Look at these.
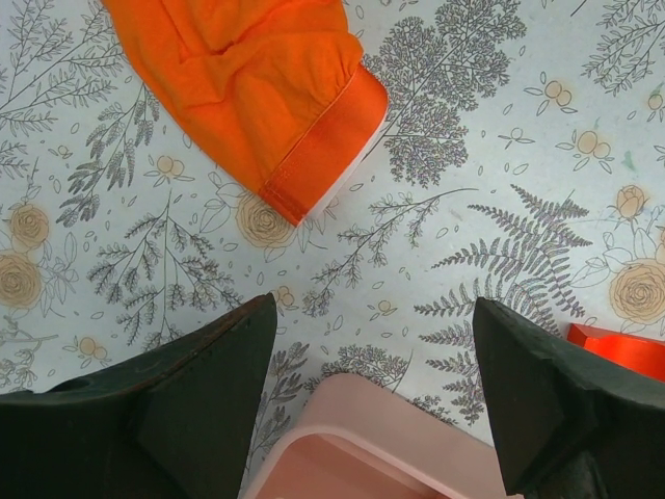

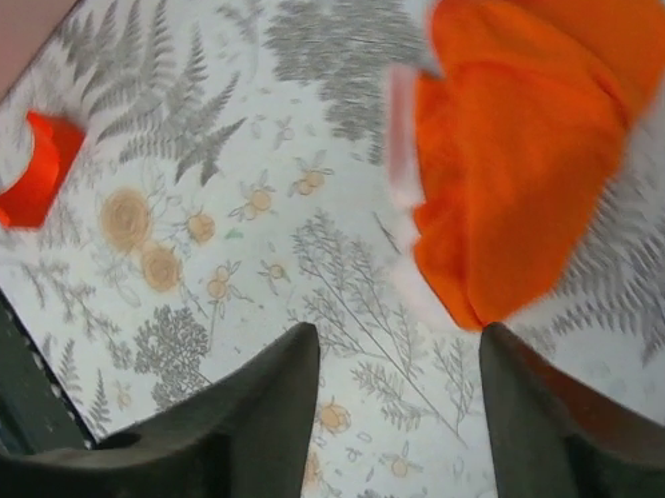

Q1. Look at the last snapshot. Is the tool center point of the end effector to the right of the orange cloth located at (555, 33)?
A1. No.

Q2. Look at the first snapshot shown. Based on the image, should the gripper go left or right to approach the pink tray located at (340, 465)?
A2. Left.

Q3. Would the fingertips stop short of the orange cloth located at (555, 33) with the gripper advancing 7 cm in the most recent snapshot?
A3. Yes.

